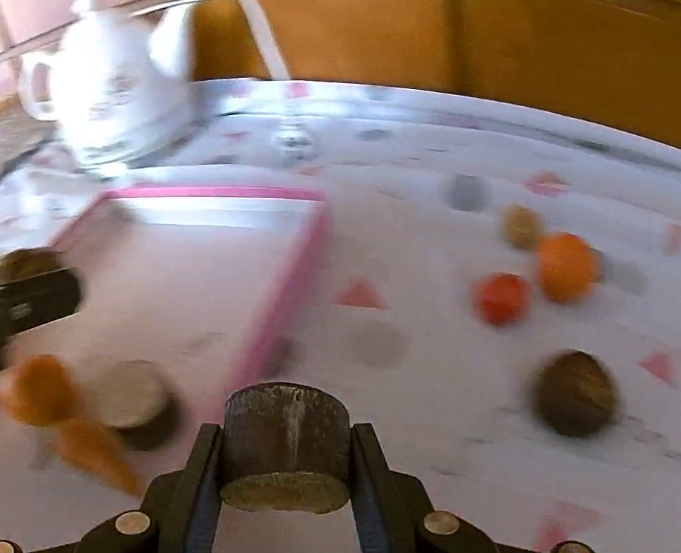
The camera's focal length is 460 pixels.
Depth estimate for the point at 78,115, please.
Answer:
About 38.2 centimetres.
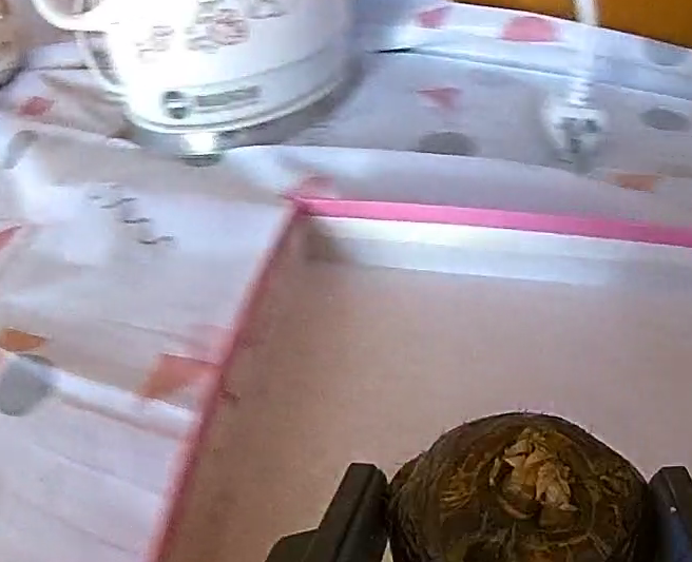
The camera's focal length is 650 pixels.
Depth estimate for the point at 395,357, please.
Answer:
About 23.3 centimetres.
